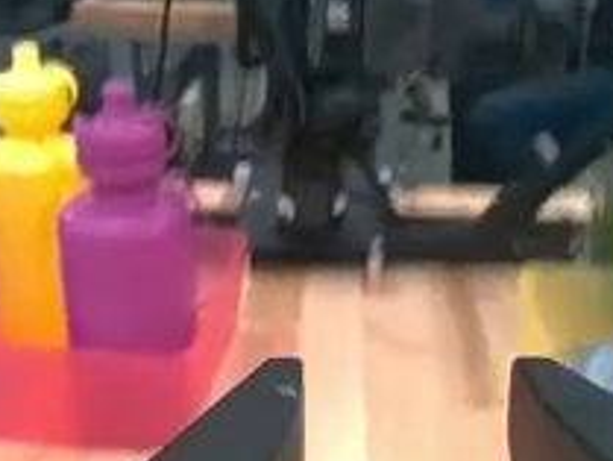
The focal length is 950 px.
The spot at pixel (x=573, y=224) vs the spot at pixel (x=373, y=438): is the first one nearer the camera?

no

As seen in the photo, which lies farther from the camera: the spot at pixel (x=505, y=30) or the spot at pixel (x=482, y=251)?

the spot at pixel (x=482, y=251)

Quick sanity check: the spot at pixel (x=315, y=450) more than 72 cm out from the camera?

no

